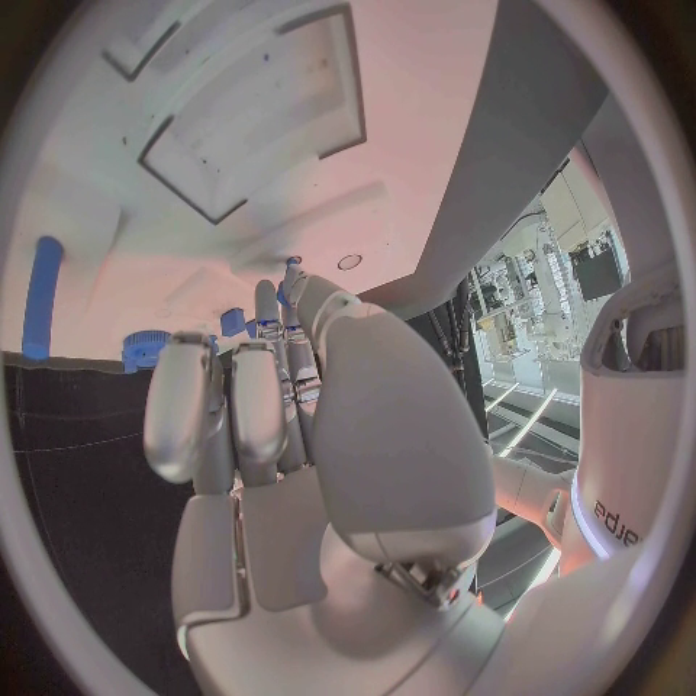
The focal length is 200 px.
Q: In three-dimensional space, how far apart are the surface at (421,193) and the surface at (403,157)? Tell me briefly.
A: Approximately 3.7 centimeters.
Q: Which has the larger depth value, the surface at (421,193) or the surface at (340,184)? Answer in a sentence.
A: I think the surface at (421,193).
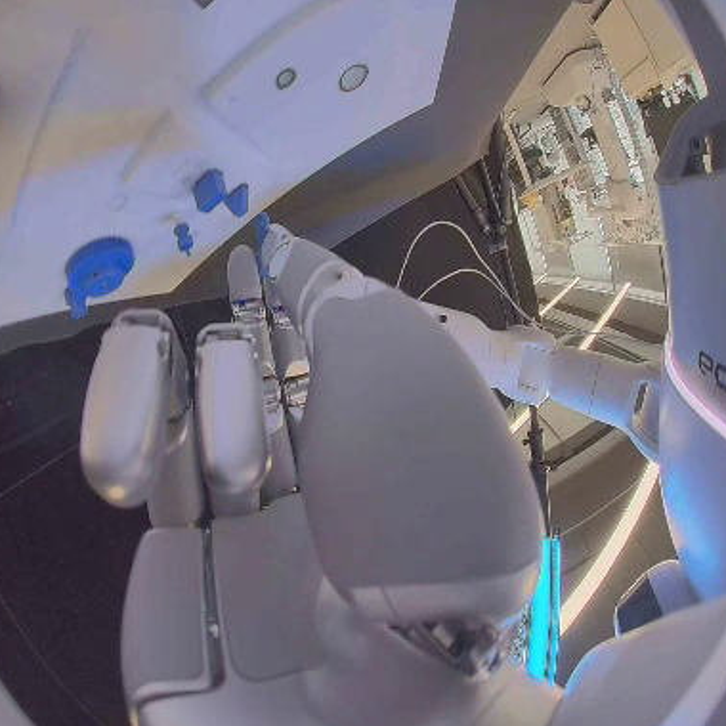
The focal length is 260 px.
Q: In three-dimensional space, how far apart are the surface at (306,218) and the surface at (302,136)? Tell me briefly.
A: Approximately 20.1 centimeters.
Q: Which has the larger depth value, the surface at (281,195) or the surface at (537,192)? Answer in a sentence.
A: I think the surface at (537,192).
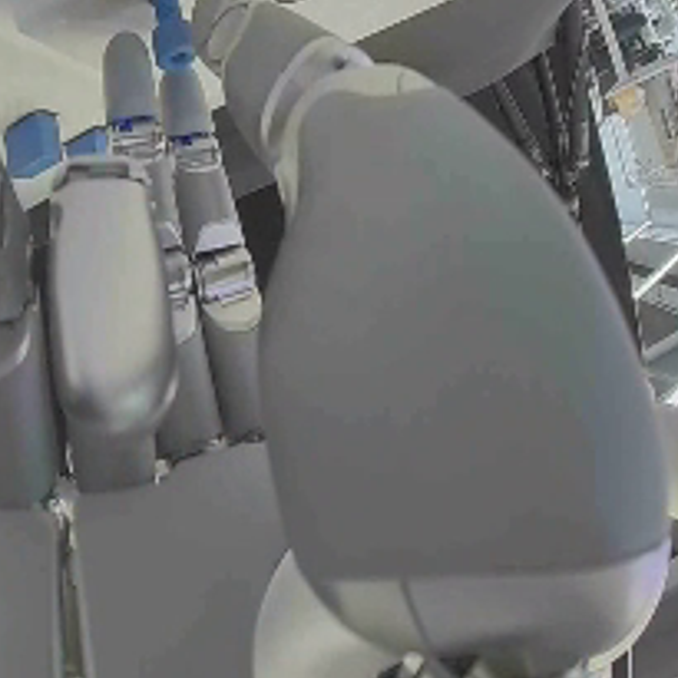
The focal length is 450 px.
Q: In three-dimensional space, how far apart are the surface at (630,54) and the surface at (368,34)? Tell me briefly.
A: Approximately 336.4 centimeters.
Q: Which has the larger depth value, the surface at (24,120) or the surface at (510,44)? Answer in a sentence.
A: I think the surface at (510,44).
